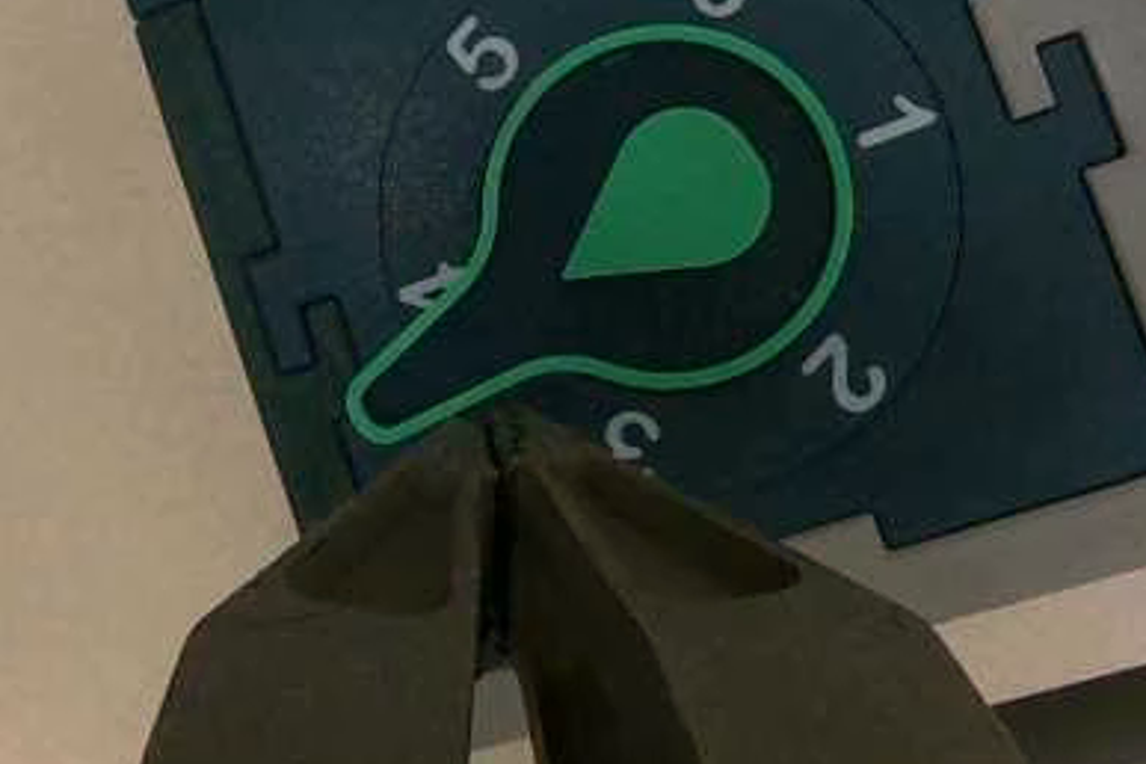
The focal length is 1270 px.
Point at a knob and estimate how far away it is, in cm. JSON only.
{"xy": [664, 235], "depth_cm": 14.2}
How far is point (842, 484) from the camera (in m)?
0.157
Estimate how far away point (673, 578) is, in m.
0.092
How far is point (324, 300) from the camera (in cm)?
17.0
